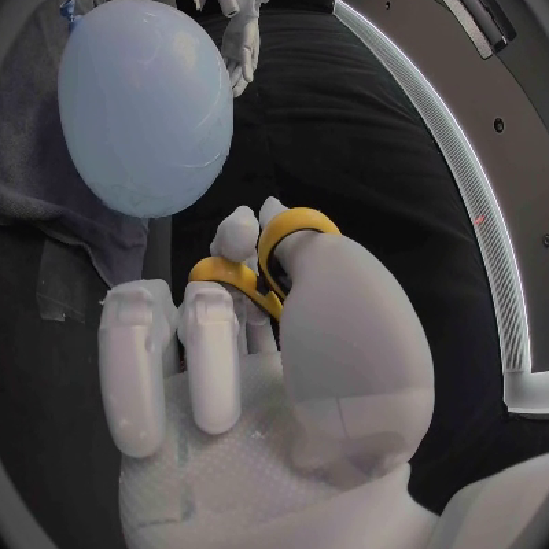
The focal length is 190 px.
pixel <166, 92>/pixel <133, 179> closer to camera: Pixel <166, 92>
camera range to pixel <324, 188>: 78 cm
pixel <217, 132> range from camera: 15 cm
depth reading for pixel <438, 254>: 76 cm
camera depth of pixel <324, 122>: 87 cm
